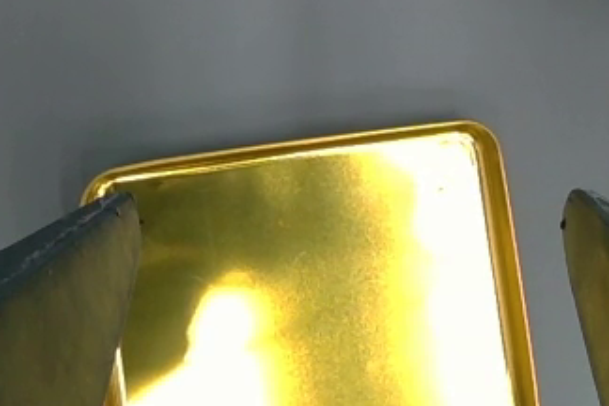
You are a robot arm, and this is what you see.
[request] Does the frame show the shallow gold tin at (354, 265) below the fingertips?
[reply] yes
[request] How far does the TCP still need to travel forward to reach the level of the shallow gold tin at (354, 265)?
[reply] 7.0 cm
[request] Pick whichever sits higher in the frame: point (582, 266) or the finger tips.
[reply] the finger tips
